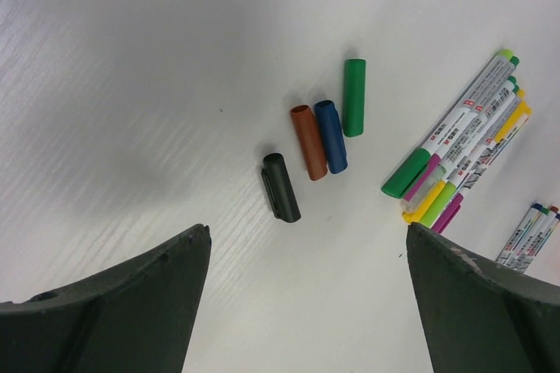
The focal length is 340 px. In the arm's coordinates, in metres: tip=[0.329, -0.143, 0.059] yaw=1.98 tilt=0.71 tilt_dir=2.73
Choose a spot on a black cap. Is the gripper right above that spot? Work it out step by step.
Black cap: at (273, 172)
Spot straight below the gripper: (260, 190)
Gap right in the picture ≈ 0.004 m
Gap up in the picture ≈ 0.012 m
Picture right, in the arm's axes = (cos(yaw), sin(yaw)) = (cos(1.98), sin(1.98)) = (-0.398, 0.917)
Picture up, in the arm's axes = (-sin(yaw), cos(yaw)) = (-0.917, -0.398)
Move = gap right × picture right + gap up × picture up = 0.004 × (-0.398, 0.917) + 0.012 × (-0.917, -0.398) = (-0.013, -0.001) m
New position = tip + move = (0.329, -0.143) + (-0.013, -0.001) = (0.316, -0.144) m
Distance to move = √((-0.013)² + (-0.001)²) = 0.013 m
Lined up (within 0.02 m)? 0.013 < 0.02, so yes
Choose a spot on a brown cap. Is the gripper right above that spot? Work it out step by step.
Brown cap: at (302, 116)
Spot straight below the gripper: (260, 190)
Gap right in the picture ≈ 0.022 m
Gap up in the picture ≈ 0.040 m
Picture right, in the arm's axes = (cos(yaw), sin(yaw)) = (cos(1.98), sin(1.98)) = (-0.398, 0.917)
Picture up, in the arm's axes = (-sin(yaw), cos(yaw)) = (-0.917, -0.398)
Move = gap right × picture right + gap up × picture up = 0.022 × (-0.398, 0.917) + 0.040 × (-0.917, -0.398) = (-0.045, 0.004) m
New position = tip + move = (0.329, -0.143) + (-0.045, 0.004) = (0.284, -0.139) m
Distance to move = √((-0.045)² + 0.004²) = 0.045 m
Lined up (within 0.02 m)? 0.045 ≥ 0.02, so no
